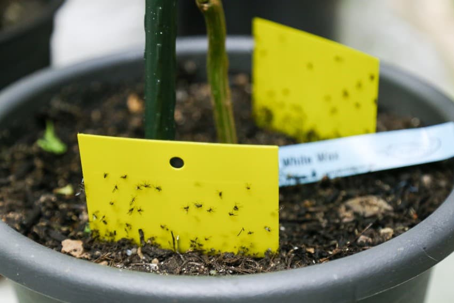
How far does the small green leaf at pixel [51, 140] lie from the point of view of this shot? Give it in cm. Leave out the unit.

46.6

Work out how far the yellow sticky card with hole at pixel [182, 193] is from the small green leaf at pixel [51, 140]. Give it in cm. Leave out the unit.

14.3

Identify whichever of the point at [238, 86] and the point at [240, 225] lies farther from the camera.

point at [238, 86]

What depth does the camera see the yellow sticky card with hole at pixel [182, 193] at? Give it in cm. Leave out the unit.

34.6

Range to the point at [100, 192]? Give it in cm. Leave out the unit.

35.4

Is the point at [322, 76] nearer than 20 centimetres to the camera or not? True or false?

false

How far would I have to move to get from the point at [100, 192] to the point at [240, 225] in a straight line? Give it in cm. Leave out the unit.

5.8

